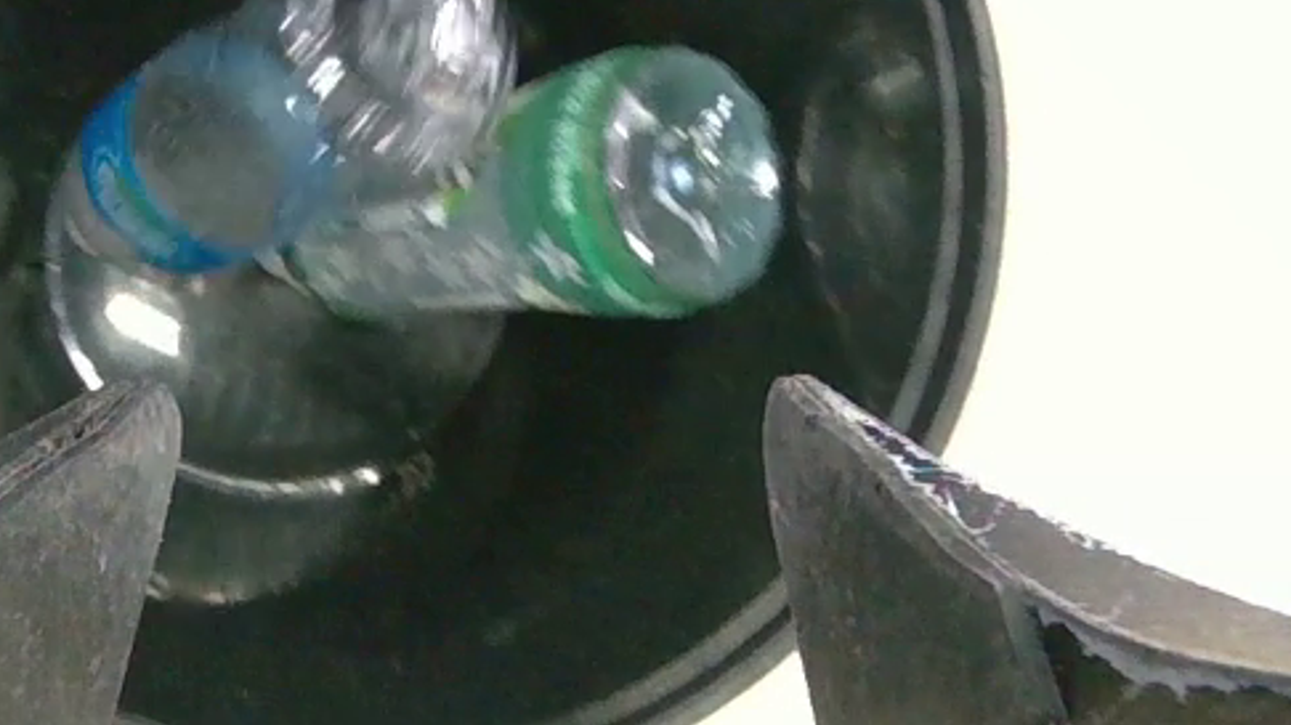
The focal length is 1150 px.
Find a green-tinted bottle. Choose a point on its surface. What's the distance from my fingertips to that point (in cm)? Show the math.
Where the fingertips would meet: pixel (466, 396), depth: about 14.8 cm
Green-tinted bottle: pixel (612, 211), depth: about 26.0 cm
Ahead = object depth - fingertip depth = 26.0 - 14.8 = 11.2 cm
Right of the fingertips: about 2.7 cm
Down from the fingertips: about -2.4 cm
Distance = sqrt(ahead^2 + right^2 + down^2) = sqrt(11.2^2 + 2.7^2 + (-2.4)^2) = 11.8 cm
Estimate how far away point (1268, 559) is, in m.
0.565
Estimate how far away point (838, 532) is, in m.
0.115
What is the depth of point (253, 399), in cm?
42.8
